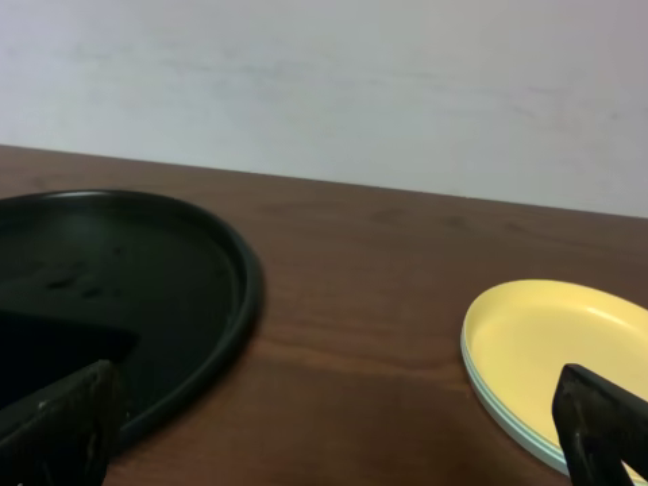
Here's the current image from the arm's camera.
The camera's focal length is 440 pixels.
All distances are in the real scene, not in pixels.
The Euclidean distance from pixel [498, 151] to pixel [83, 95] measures 56 cm.
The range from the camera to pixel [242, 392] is 30 cm.
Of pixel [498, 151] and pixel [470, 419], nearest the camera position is pixel [470, 419].
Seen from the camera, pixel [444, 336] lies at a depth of 36 cm.
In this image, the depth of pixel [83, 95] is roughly 59 cm.
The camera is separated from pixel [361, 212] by 54 cm.
